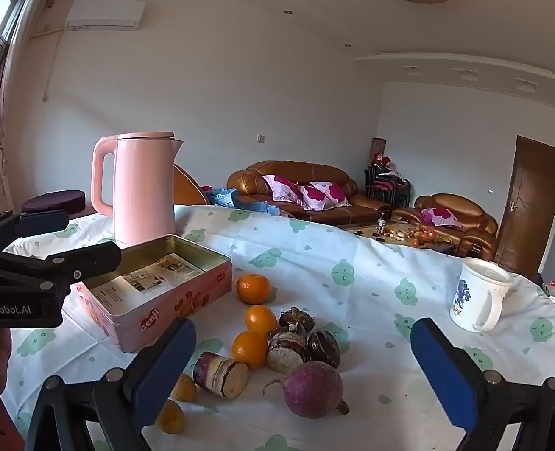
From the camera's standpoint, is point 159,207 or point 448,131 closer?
point 159,207

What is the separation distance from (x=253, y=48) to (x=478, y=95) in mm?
3533

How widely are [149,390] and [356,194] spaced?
388.7 centimetres

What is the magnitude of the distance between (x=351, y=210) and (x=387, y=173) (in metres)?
1.414

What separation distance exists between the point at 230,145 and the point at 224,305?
2.756 meters

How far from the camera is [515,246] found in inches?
106.84

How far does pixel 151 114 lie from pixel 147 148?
2251mm

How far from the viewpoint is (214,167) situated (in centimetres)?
280.3

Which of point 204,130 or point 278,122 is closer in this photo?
point 204,130

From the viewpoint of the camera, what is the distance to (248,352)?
0.728 feet

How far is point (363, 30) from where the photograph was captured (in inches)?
104.87

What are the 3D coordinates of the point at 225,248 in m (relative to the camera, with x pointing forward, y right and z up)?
(0.520, -0.106, -0.045)

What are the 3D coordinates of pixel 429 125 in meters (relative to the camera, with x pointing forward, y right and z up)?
(3.671, 2.542, 1.768)

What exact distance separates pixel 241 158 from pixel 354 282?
275.2 centimetres

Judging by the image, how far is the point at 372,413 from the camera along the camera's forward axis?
0.582 ft

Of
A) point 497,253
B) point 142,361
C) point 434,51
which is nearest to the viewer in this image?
point 142,361

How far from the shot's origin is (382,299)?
1.263 feet

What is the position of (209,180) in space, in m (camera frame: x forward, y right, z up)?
(2.810, -0.758, 0.498)

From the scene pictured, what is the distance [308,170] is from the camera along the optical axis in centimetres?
334.5

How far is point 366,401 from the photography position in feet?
0.629

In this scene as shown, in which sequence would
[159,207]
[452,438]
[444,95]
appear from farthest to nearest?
[444,95], [159,207], [452,438]

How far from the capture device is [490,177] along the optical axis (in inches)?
116.93

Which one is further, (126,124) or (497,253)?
(497,253)
